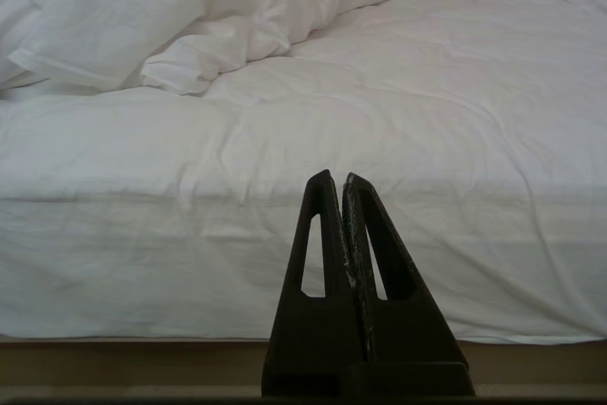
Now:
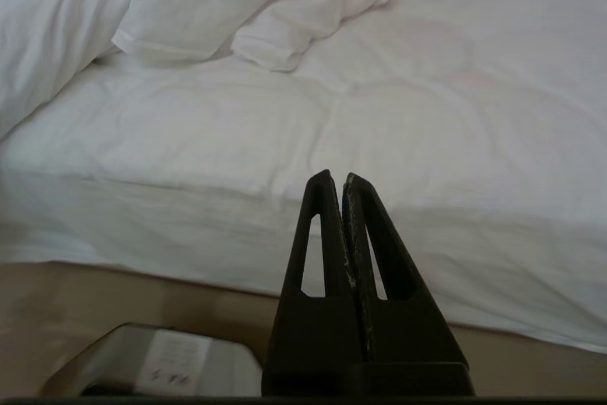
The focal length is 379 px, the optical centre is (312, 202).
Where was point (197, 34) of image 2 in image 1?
[105, 58]
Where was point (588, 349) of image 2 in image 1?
[522, 343]
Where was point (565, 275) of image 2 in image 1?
[478, 241]
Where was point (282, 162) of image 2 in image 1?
[192, 158]
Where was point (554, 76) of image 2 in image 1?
[431, 85]
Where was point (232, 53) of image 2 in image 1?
[141, 82]
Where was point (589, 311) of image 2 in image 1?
[509, 283]
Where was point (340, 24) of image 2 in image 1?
[246, 62]
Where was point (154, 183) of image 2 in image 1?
[43, 197]
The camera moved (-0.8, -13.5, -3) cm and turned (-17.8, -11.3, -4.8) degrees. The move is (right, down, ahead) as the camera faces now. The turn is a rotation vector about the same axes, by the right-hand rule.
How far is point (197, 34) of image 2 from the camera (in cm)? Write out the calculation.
Match in image 1: (105, 58)
Lens distortion: small
With the camera's turn undone = (105, 58) rotated by (17.8, 11.3, 4.8) degrees = (184, -96)
Disparity in y = -96 − 34 = -130 px
Pixels from centre = -96 − 202 = -298 px
Depth = (focal length × move down − pixels from centre × move ahead) ÷ disparity = (379 × (-13.5) − (-298) × (-3)) ÷ (-130) = (-5116.5 − 894) ÷ (-130) = -6010.5 ÷ (-130) = 46.2 cm
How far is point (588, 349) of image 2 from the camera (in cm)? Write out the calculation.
Match in image 1: (522, 343)
Lens distortion: small
With the camera's turn undone = (522, 343) rotated by (17.8, 11.3, 4.8) degrees = (603, 250)
Disparity in y = 250 − 349 = -99 px
Pixels from centre = 250 − 202 = 48 px
Depth = (focal length × move down − pixels from centre × move ahead) ÷ disparity = (379 × (-13.5) − 48 × (-3)) ÷ (-99) = (-5116.5 − (-144)) ÷ (-99) = -4972.5 ÷ (-99) = 50.2 cm
